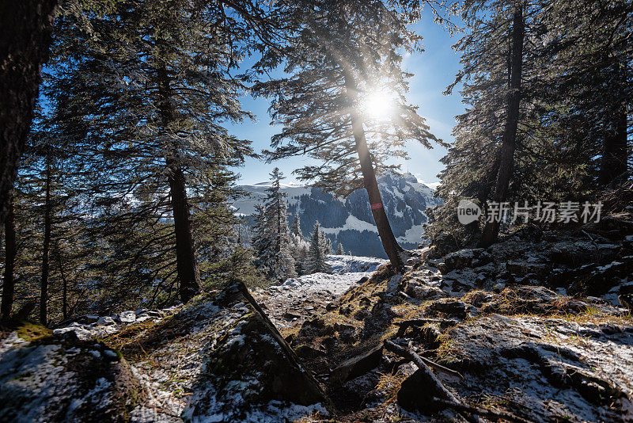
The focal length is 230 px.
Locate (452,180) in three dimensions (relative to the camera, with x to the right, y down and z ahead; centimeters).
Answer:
(659, -152, 1101)

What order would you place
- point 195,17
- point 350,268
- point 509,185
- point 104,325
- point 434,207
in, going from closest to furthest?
point 104,325
point 195,17
point 509,185
point 434,207
point 350,268

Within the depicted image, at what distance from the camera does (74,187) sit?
21.2 ft

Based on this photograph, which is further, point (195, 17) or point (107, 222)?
point (107, 222)

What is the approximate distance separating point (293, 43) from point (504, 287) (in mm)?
6948

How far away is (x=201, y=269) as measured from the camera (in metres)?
9.78

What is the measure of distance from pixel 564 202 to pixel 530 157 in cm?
238

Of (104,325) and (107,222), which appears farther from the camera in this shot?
(107,222)

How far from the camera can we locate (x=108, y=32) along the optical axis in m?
5.00

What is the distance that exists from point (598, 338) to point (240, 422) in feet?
11.4

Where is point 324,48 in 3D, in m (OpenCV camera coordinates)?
(0.19, -3.75, 5.22)

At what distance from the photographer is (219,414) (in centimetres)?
160

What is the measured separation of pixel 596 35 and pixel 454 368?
39.5 feet

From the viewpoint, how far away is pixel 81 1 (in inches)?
159

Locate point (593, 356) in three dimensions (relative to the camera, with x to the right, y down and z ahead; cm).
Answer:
(250, 131, 205)

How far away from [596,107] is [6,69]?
1524 centimetres

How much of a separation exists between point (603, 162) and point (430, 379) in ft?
35.9

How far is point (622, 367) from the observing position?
1.88 metres

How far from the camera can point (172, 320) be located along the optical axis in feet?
9.98

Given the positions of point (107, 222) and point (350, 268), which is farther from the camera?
point (350, 268)

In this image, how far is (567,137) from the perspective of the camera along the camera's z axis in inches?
329

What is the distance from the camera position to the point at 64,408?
4.20 ft

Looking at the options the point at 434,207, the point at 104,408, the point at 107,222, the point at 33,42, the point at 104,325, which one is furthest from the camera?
the point at 434,207
